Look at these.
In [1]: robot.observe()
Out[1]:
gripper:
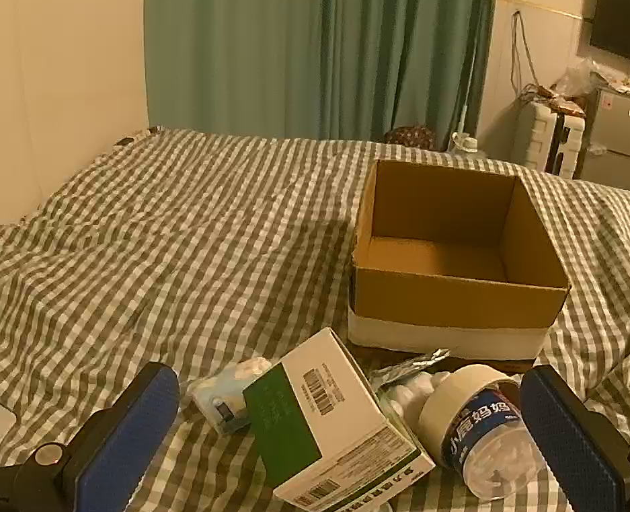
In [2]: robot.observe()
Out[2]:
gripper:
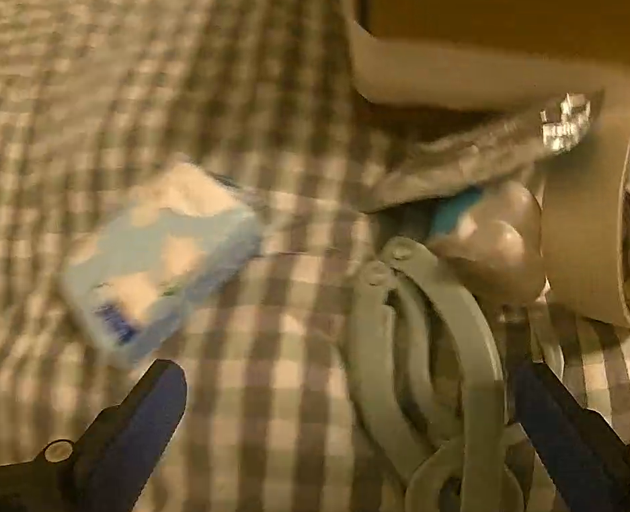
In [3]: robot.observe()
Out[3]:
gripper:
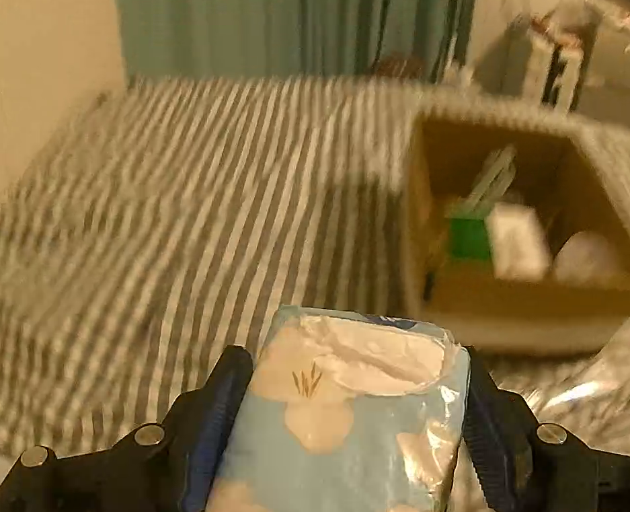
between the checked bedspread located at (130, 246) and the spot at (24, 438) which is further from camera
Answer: the checked bedspread located at (130, 246)
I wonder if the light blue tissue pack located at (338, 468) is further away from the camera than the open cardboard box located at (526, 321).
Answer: no
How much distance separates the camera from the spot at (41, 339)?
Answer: 0.290 m
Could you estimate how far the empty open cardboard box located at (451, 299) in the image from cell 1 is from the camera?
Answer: 0.315 m
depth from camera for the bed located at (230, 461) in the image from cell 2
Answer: 0.120 m
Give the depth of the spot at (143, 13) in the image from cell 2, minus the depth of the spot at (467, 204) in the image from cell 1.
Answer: -0.268 m
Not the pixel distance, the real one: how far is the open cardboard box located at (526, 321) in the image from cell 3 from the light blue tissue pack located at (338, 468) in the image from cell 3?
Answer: 0.238 m
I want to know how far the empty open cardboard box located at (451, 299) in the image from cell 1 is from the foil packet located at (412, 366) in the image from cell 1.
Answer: 0.062 m
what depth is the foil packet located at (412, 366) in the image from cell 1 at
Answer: 0.314 m
